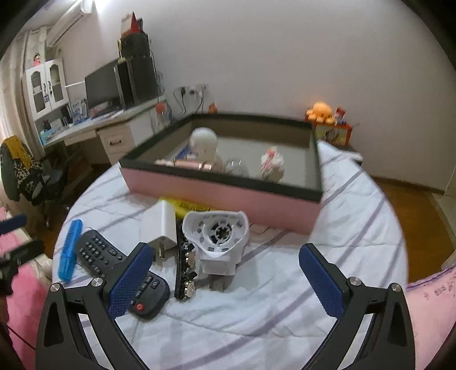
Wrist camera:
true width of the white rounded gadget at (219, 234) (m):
0.05
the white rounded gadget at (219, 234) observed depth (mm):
149
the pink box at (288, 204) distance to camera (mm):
163
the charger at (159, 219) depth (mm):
173
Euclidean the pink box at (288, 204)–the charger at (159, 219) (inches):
5
